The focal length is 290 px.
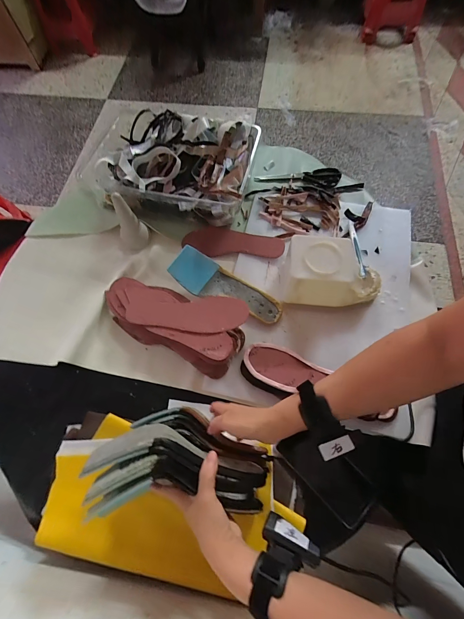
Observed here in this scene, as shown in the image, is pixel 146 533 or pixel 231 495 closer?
pixel 231 495

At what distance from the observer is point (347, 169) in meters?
1.750

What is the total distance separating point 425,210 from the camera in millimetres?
1572

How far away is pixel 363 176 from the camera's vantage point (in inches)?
67.70

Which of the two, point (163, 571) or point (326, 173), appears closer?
point (163, 571)

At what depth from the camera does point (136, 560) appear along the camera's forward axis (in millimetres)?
420

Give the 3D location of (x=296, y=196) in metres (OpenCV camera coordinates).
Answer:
(0.157, -0.277, 0.703)

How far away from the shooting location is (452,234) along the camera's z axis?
149.7 cm

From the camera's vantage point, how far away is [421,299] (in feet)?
2.017

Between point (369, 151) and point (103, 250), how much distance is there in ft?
5.965

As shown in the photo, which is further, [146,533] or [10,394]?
[10,394]

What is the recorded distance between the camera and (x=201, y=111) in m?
2.006

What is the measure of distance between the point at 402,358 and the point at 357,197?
534 mm

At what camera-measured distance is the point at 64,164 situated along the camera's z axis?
1755mm

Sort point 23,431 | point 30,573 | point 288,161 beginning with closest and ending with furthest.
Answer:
point 30,573 → point 23,431 → point 288,161

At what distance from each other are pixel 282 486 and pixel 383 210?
2.104 feet

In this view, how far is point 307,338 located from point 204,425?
10.38 inches

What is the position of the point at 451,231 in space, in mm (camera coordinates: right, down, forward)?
(1146, -410, 1504)

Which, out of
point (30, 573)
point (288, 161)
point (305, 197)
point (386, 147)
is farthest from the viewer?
point (386, 147)

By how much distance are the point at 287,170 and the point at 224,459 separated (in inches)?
27.79

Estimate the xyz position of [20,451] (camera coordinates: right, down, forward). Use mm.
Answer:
(-374, 251, 508)

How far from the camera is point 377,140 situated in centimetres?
180.6

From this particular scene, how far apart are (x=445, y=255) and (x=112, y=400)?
5.364 ft
